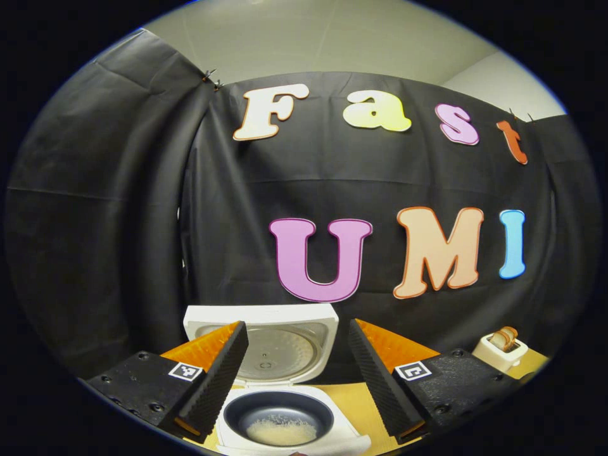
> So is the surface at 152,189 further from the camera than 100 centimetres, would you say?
No.
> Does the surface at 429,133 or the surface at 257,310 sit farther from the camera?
surface at 429,133
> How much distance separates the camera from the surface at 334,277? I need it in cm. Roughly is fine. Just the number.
56
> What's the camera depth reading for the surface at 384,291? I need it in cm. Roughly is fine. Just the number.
53
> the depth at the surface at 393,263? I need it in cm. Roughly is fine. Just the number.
52
